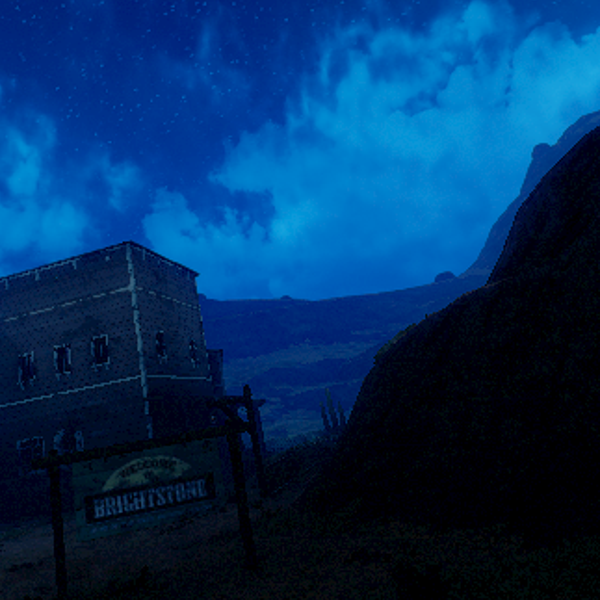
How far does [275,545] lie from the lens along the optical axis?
1121 cm

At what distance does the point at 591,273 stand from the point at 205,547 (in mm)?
8793

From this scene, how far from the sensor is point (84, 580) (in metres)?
11.2

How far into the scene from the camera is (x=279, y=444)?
168 feet

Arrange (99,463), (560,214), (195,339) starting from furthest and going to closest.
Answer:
(195,339) → (560,214) → (99,463)

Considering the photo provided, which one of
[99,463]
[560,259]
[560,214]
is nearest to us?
[99,463]

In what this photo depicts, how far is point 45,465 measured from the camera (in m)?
9.24

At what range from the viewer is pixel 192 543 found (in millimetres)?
13203

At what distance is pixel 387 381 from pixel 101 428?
55.2 ft

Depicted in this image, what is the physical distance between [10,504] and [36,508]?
55.3 inches

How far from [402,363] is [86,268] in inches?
742

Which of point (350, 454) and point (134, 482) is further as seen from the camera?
point (350, 454)

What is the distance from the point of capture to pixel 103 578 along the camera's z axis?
36.5 feet

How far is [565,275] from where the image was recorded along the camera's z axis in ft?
32.1

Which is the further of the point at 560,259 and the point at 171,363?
the point at 171,363

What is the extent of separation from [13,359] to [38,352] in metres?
1.39

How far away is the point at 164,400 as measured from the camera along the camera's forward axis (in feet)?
83.1

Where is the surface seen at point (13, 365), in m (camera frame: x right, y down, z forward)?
(-13.68, 3.12, 27.40)

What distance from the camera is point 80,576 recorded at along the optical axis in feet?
38.2

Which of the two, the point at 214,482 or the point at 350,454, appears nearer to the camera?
the point at 214,482

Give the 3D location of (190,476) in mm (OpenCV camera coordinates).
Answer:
(-1826, 2814, 9881)

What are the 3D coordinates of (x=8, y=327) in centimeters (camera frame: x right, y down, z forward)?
(-1426, 140, 2777)

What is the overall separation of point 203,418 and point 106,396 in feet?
21.4
